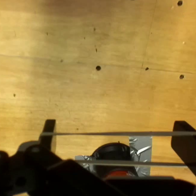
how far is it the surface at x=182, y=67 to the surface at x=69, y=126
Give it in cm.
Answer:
24.2 cm
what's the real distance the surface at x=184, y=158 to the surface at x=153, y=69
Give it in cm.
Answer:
29.0 cm
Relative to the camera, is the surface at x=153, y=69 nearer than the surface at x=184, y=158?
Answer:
No
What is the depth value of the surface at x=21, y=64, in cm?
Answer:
39.1 cm
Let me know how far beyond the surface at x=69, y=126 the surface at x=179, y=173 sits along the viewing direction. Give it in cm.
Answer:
7.1 cm
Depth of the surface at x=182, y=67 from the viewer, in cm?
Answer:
42.6 cm
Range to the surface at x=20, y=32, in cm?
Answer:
37.2 cm
